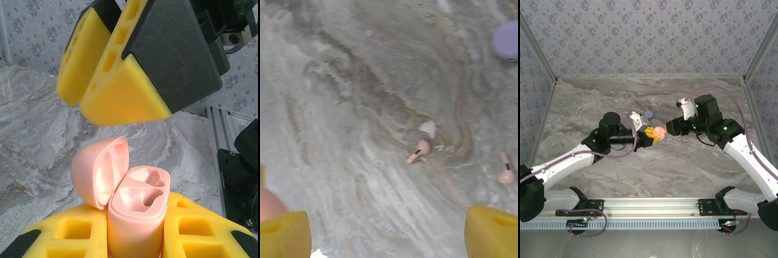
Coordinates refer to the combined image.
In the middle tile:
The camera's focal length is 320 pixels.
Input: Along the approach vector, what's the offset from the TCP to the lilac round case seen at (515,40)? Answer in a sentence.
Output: That'd be 28.0 cm.
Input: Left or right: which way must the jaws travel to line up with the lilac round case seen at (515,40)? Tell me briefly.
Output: Right.
